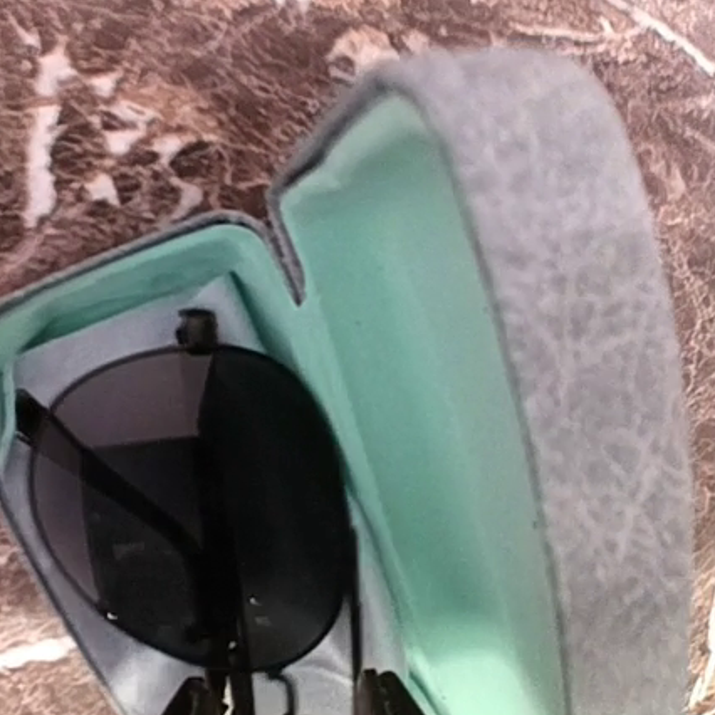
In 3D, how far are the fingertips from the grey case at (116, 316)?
Around 0.078 m to the grey case.
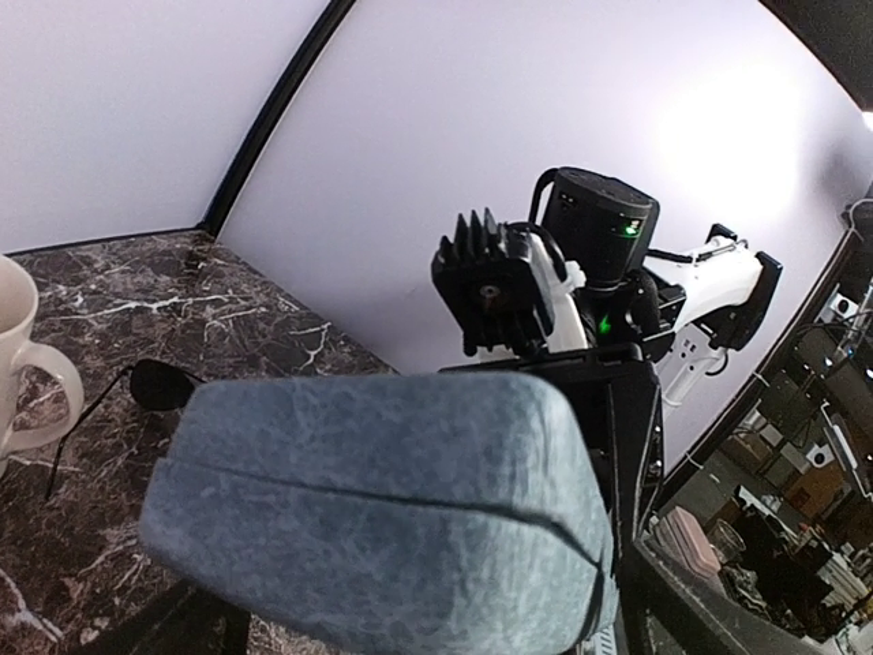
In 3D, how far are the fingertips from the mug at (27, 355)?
Around 0.239 m to the mug at (27, 355).
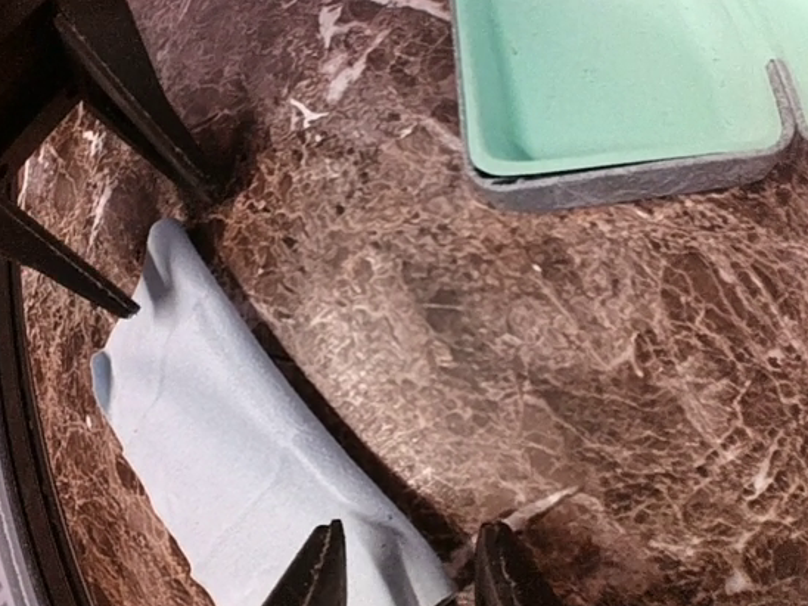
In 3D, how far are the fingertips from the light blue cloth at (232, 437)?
Around 0.059 m to the light blue cloth.
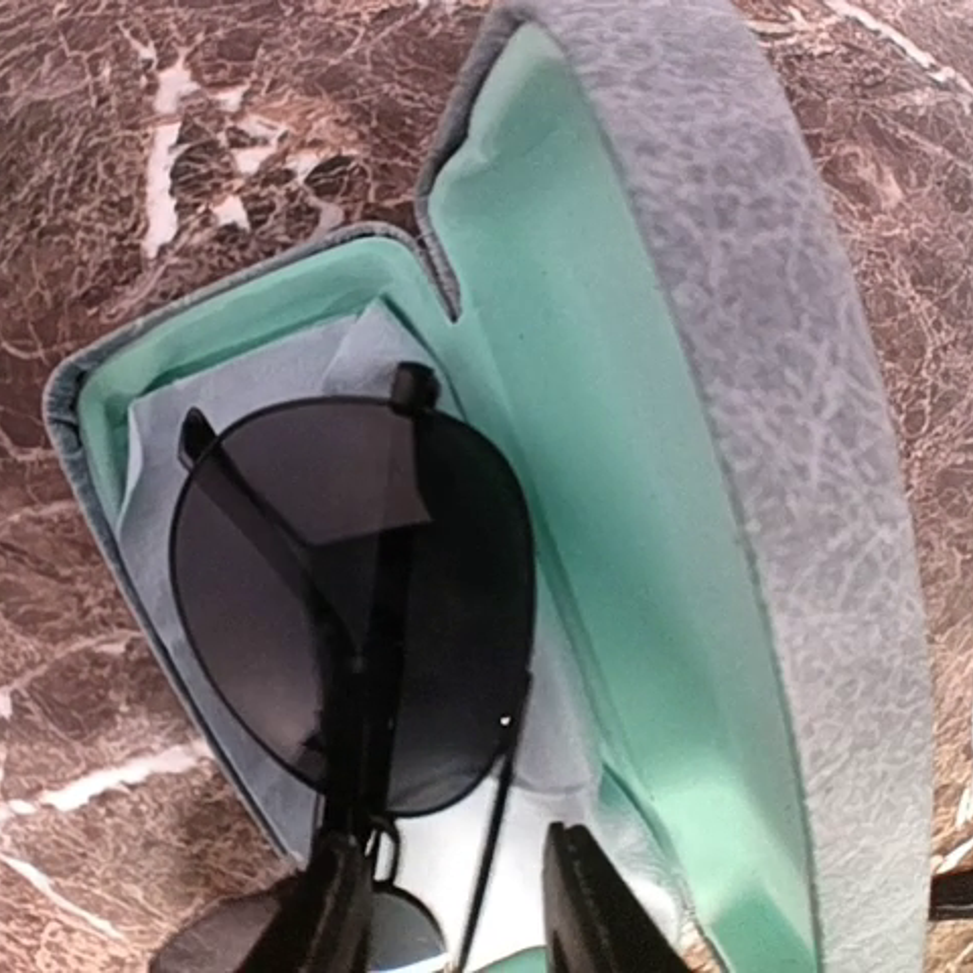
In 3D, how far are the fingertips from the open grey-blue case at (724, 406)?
Around 0.080 m to the open grey-blue case.
